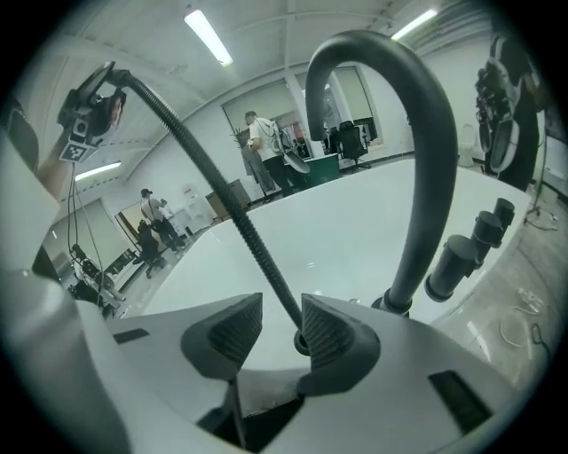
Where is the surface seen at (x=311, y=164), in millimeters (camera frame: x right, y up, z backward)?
(513, 1186, -2305)

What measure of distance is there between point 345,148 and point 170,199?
14.872ft

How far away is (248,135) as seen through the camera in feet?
8.48

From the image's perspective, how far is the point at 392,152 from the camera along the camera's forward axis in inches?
101.90

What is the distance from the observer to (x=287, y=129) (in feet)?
8.49

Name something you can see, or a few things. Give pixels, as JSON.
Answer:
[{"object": "hose", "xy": [223, 194]}, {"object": "faucet spout", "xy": [418, 176]}, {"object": "holder ring", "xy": [300, 343]}]

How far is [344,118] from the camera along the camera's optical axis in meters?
2.38

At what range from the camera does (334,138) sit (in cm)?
275.8

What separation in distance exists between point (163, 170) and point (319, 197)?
400.6cm

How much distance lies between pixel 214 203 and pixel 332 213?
276.0 centimetres

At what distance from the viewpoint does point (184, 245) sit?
8.110ft

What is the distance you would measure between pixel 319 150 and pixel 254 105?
5.794 ft

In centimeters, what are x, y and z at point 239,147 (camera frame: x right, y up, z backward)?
(-98.6, 181.7, -265.2)

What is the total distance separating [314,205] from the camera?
686 millimetres

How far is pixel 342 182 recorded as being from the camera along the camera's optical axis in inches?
25.61

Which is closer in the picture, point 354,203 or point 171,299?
point 171,299
